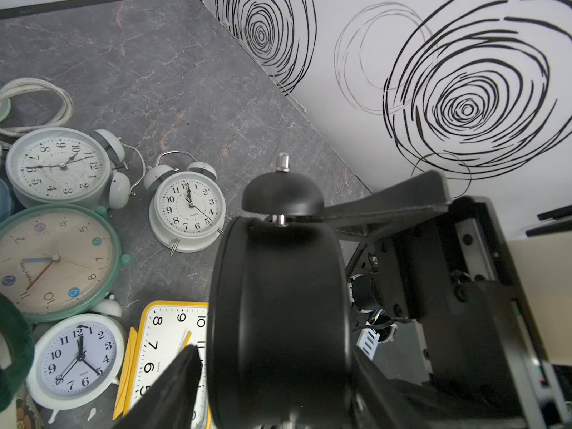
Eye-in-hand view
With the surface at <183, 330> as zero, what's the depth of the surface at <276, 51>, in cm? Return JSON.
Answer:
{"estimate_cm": 32.1}
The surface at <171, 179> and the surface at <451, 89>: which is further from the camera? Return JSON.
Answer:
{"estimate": "surface at <451, 89>"}
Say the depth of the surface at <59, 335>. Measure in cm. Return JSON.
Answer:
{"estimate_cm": 24.8}
